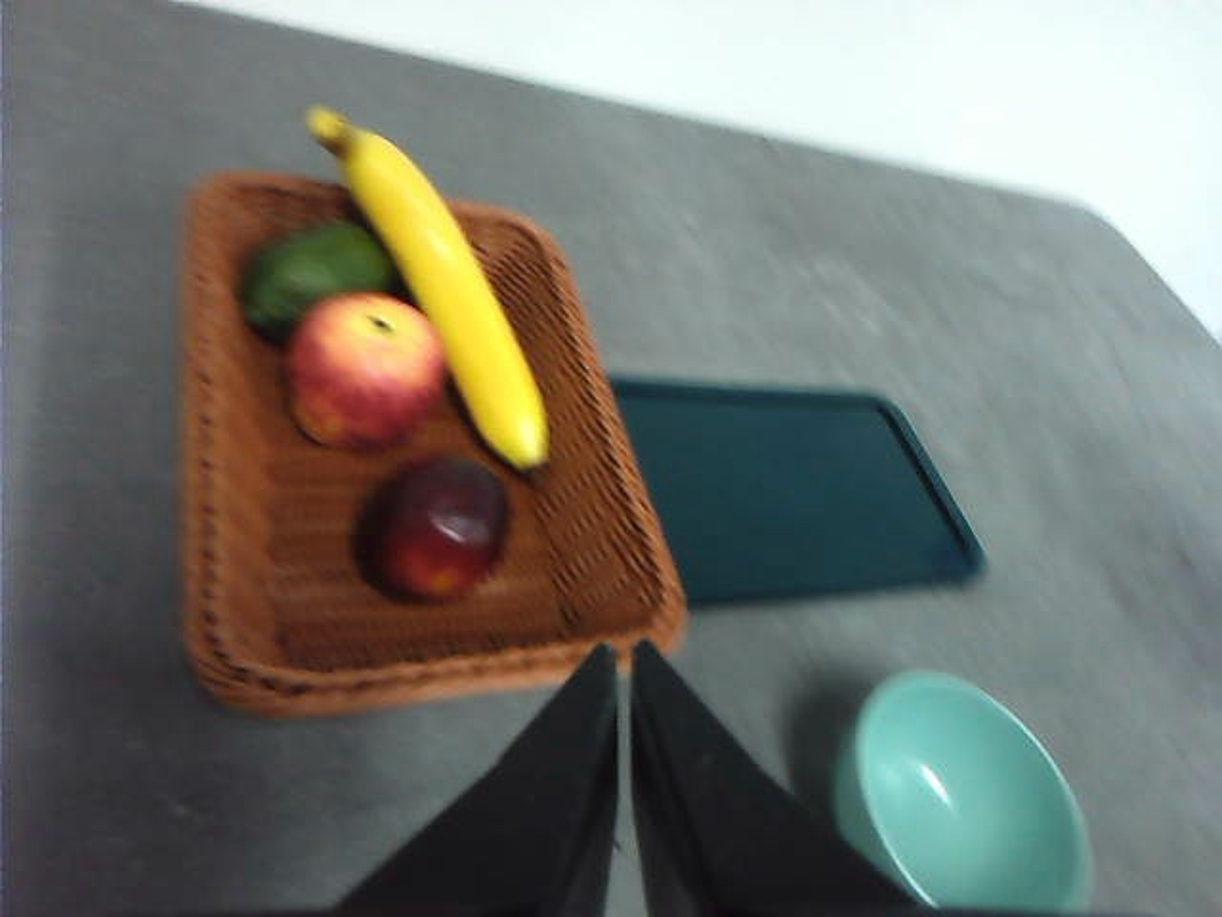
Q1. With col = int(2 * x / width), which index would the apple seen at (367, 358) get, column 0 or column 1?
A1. column 0

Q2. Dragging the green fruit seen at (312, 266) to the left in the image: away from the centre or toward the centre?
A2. away from the centre

